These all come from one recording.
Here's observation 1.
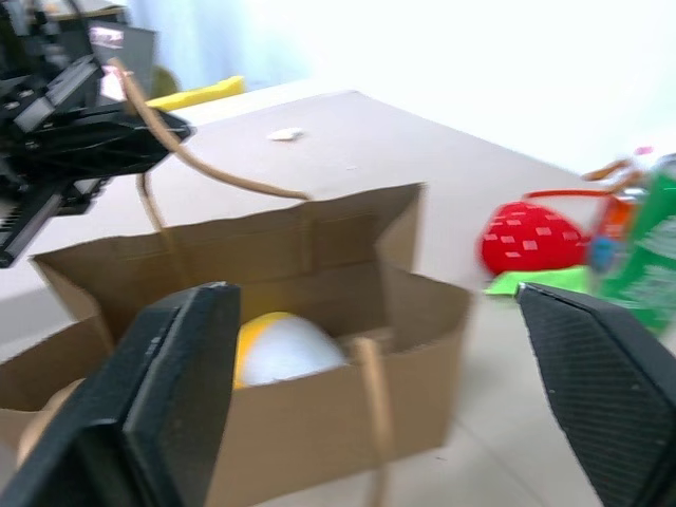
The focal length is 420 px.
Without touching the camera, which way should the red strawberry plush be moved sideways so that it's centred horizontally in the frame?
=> left
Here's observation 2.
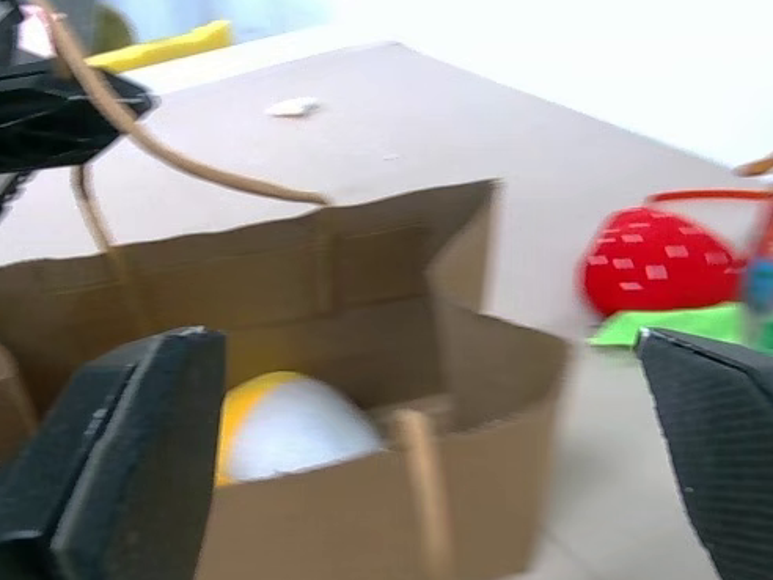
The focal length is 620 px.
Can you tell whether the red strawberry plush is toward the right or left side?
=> right
